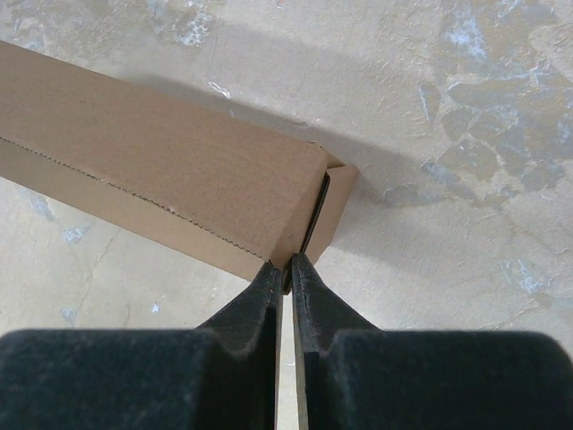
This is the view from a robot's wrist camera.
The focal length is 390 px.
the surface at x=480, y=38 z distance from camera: 20.0 centimetres.
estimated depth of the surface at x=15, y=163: 20.0 centimetres.
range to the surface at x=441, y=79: 20.8 centimetres.
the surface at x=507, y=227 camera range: 21.0 centimetres.
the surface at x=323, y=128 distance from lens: 23.1 centimetres.
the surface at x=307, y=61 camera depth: 22.8 centimetres.
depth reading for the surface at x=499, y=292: 21.6 centimetres.
